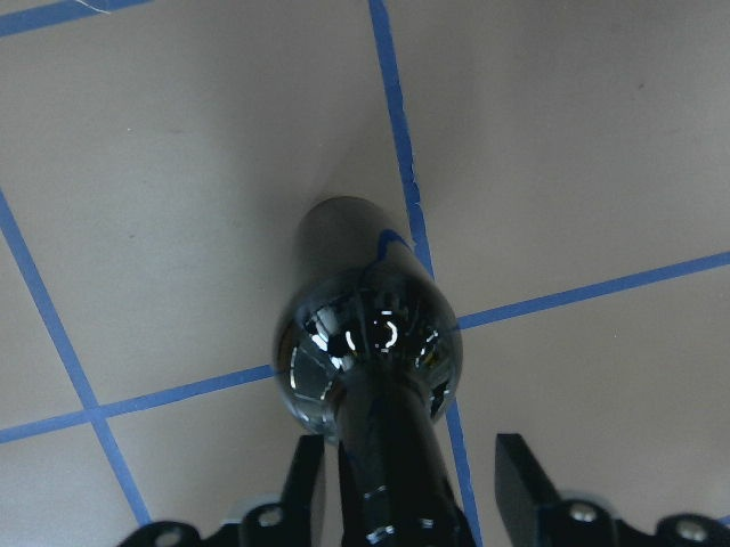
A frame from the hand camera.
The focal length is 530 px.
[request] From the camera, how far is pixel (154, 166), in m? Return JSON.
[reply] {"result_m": 0.312}
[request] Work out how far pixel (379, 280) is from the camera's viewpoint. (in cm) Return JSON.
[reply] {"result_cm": 19.4}
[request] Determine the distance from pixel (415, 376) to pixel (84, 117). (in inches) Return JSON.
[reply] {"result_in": 9.8}
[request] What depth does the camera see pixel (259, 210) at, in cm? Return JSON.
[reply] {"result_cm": 32.6}
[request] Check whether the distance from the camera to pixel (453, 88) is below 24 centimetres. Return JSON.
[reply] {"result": false}
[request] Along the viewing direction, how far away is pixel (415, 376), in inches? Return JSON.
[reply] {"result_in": 6.8}
